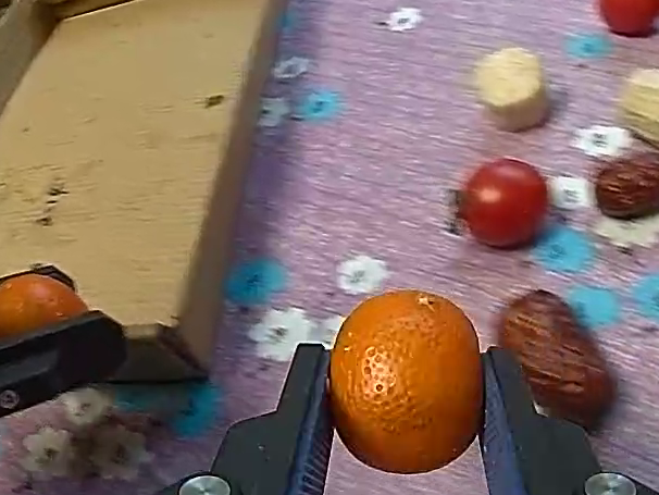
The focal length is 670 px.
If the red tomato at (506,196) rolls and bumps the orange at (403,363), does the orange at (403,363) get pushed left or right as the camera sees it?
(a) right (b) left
(b) left
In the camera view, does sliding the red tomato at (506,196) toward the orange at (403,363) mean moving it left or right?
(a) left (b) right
(a) left
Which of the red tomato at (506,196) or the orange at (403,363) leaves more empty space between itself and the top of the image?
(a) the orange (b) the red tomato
(a) the orange
